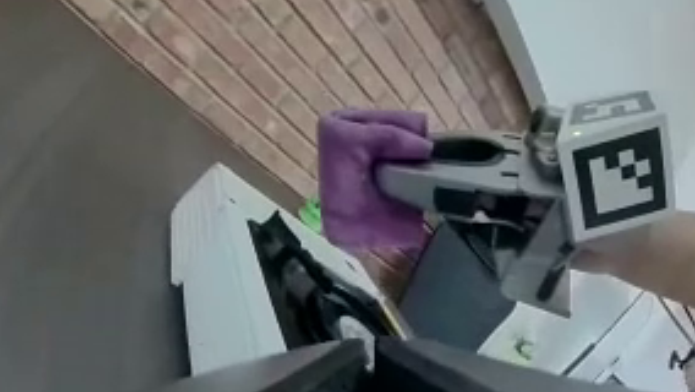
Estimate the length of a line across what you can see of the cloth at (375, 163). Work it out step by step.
Physical span ≈ 10.7 cm
Edge pixels: (375, 111), (375, 256)
Span in the image = 256 - 111 = 145 px
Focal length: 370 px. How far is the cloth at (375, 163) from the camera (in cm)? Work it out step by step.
Distance from the camera = focal length * physical span / span in the image = 370 * 10.7 / 145 = 27.3 cm
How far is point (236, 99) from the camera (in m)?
0.752
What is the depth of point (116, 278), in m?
0.239
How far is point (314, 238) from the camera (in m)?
0.436
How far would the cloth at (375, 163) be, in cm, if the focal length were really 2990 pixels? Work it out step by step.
Distance from the camera = focal length * physical span / span in the image = 2990 * 10.7 / 145 = 220.6 cm
